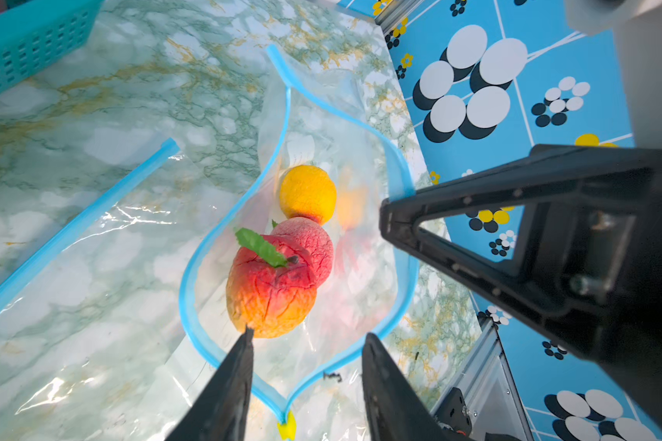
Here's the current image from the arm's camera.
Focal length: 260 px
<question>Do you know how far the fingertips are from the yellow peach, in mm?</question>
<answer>180 mm</answer>
